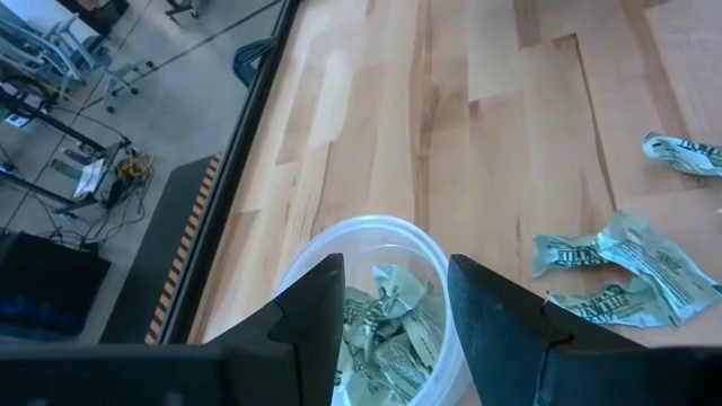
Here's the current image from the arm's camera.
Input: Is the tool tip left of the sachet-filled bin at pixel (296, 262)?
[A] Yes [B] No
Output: [B] No
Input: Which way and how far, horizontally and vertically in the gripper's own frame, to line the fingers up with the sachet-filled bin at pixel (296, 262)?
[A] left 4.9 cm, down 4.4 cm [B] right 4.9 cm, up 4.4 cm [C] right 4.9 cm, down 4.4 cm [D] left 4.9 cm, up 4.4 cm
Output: [A] left 4.9 cm, down 4.4 cm
